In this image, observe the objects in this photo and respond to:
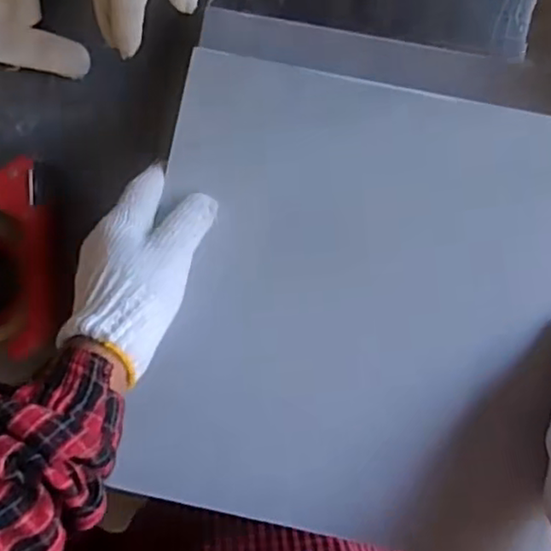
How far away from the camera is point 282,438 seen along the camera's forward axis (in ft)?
1.477

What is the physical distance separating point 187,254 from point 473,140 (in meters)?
0.211

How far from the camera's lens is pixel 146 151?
20.97 inches

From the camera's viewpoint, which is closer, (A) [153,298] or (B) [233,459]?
(A) [153,298]

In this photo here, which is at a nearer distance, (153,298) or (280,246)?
(153,298)

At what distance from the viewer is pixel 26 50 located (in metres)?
0.504

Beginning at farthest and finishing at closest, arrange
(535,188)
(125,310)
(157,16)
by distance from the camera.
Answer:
(157,16) > (535,188) > (125,310)

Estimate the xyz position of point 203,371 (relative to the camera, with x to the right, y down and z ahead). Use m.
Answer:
(-0.050, 0.065, 0.455)

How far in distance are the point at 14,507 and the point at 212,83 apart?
0.269m

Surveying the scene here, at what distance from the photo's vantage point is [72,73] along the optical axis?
512 mm

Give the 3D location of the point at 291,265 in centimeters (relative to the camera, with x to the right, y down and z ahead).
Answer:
(1.2, -0.8, 45.4)

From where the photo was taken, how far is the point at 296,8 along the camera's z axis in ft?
1.712

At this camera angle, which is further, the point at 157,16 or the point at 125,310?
the point at 157,16

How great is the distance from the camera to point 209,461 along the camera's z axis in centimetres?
44.9

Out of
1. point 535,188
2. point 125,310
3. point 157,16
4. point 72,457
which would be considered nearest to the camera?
point 72,457

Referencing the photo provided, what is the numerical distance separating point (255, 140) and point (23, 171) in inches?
6.90

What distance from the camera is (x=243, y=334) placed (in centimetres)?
45.7

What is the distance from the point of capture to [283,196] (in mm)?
444

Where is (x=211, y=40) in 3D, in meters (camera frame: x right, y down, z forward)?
(-0.051, -0.185, 0.476)

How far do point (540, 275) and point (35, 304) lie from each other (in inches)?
14.21

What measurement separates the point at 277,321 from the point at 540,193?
0.205 m

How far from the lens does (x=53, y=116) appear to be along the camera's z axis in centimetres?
52.3

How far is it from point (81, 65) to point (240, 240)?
0.210m
